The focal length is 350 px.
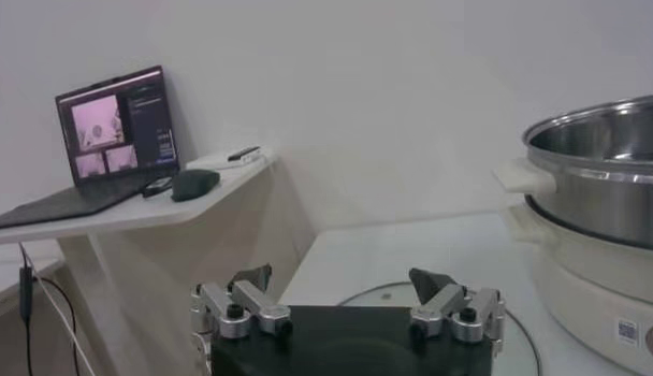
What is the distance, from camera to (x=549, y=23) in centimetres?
61.4

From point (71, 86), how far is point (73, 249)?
16.71 inches

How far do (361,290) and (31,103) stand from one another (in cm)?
103.4

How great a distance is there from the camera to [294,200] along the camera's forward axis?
846mm

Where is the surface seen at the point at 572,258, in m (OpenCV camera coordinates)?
(0.247, 0.070, 0.350)

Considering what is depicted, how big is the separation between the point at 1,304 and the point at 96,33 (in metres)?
0.814

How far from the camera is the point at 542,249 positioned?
395mm

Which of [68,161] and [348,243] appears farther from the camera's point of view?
[68,161]

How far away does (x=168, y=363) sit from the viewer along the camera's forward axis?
3.781 feet

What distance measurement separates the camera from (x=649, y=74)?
60.1 cm

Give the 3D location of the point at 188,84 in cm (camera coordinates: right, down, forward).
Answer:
(-32.5, -24.3, 82.8)

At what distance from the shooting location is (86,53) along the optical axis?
0.876 meters

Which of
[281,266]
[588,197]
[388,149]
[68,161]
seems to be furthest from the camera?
[68,161]

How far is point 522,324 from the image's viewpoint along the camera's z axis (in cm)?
43.4

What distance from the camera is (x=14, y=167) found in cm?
105.6

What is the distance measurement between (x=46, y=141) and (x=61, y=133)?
2.61 inches

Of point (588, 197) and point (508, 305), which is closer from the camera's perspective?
point (588, 197)

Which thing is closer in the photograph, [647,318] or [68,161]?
[647,318]

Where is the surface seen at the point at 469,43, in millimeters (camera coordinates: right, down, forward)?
(268, -270, 655)

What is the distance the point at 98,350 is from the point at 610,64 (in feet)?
5.090

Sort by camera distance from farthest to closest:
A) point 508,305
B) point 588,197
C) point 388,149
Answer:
1. point 388,149
2. point 508,305
3. point 588,197

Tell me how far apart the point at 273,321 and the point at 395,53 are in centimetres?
64.6

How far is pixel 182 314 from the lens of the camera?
3.488 ft
